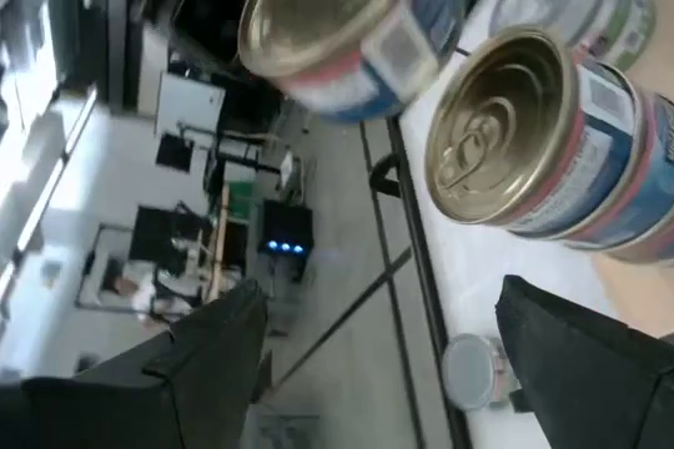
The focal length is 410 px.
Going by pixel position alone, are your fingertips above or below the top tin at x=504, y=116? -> below
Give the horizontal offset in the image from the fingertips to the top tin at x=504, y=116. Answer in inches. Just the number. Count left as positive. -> -2.3
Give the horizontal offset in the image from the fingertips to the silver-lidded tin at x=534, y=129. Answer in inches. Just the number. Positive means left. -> -2.5
